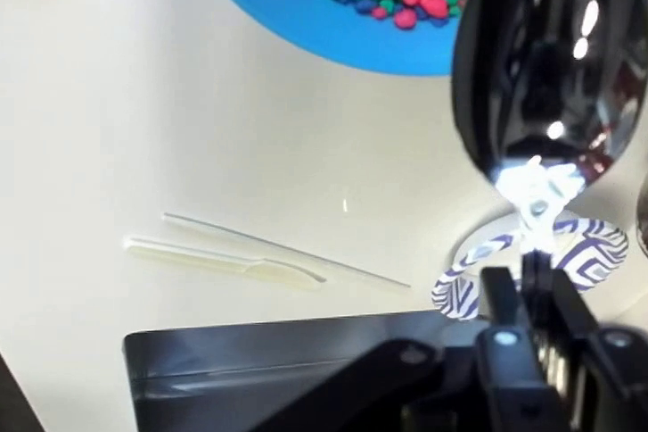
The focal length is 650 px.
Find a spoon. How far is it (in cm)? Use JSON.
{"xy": [552, 43], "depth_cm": 13.8}
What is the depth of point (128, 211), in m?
0.38
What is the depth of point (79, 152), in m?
0.33
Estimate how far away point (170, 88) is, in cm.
30.7
